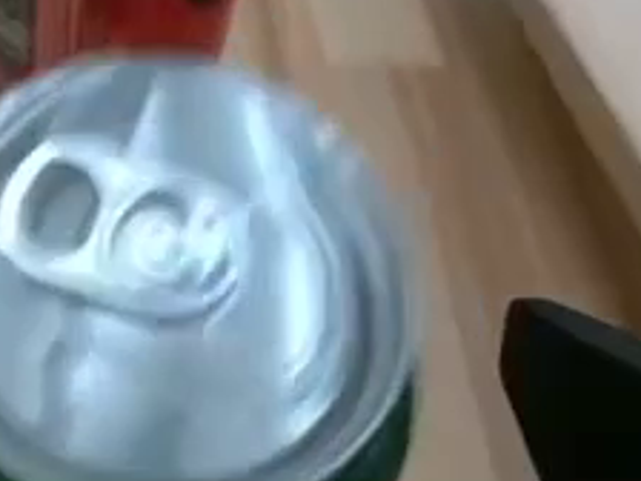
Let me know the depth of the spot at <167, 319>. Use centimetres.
9.3
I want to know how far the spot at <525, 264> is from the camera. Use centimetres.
27.2
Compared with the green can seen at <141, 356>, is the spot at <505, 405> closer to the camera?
Nope
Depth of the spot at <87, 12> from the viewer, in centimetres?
18.8
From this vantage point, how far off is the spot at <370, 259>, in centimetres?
10.3
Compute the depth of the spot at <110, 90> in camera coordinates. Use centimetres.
10.3
